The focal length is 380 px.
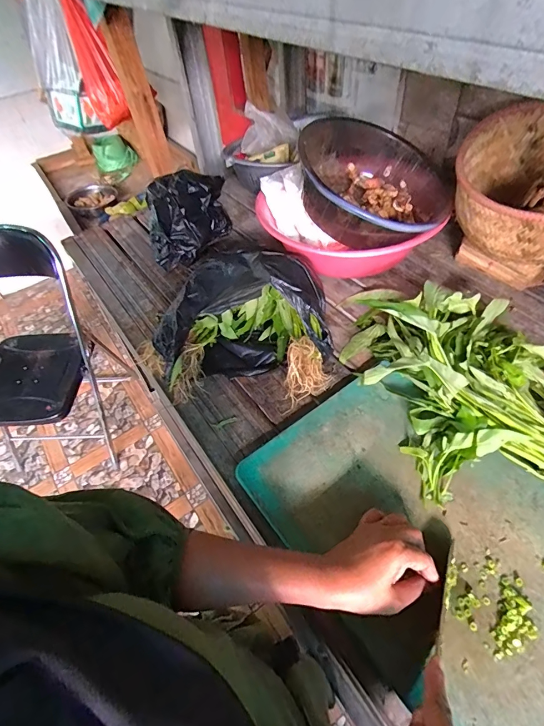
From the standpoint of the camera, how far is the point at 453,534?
1.422ft

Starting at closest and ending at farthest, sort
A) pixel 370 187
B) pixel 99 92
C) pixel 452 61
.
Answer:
pixel 452 61 → pixel 370 187 → pixel 99 92

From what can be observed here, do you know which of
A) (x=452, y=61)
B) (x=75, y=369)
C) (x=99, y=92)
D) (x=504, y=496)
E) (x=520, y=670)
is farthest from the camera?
(x=75, y=369)

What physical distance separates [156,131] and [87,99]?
0.769 feet

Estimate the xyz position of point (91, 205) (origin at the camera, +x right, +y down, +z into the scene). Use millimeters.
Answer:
(-846, -737, 1778)

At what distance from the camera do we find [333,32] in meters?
0.328

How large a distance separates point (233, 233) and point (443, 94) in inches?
22.94

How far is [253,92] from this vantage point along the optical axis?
50.65 inches

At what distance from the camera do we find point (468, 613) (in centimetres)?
38.6

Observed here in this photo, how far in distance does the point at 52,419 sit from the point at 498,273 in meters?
1.321

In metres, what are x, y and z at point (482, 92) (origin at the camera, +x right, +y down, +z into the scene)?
(0.461, -0.592, 0.833)

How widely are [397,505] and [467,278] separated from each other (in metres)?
0.493

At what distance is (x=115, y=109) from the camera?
1.147 meters

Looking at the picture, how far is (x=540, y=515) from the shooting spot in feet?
1.447

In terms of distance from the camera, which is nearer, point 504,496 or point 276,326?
point 504,496

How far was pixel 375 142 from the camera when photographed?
85.8 cm

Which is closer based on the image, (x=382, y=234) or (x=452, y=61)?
(x=452, y=61)

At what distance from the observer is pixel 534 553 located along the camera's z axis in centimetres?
41.7

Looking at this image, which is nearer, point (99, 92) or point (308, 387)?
point (308, 387)

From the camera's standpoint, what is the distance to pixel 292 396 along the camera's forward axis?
582mm

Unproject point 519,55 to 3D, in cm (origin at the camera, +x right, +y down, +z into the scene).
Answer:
(14.9, -18.5, 22.9)

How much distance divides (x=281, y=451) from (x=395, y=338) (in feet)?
0.807

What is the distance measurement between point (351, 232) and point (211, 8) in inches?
13.78
